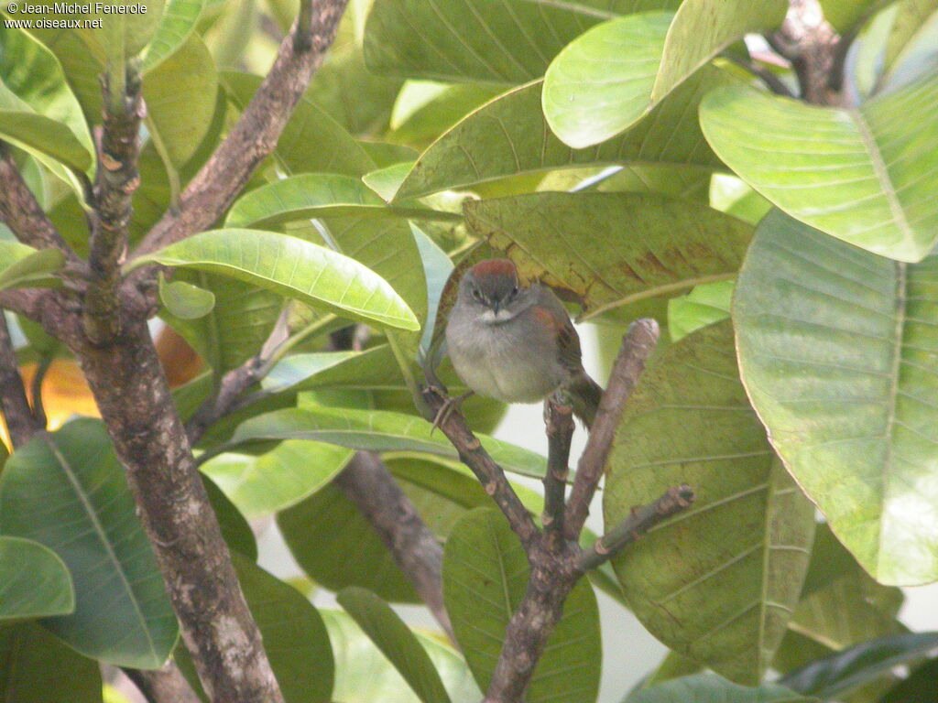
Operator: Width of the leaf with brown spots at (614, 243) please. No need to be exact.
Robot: 0.05 m
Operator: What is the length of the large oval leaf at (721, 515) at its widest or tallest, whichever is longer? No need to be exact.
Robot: 0.15 m
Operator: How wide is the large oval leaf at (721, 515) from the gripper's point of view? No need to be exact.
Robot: 0.09 m
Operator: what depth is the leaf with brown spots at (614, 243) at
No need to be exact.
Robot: 0.66 m
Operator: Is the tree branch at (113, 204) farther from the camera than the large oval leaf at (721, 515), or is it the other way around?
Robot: the large oval leaf
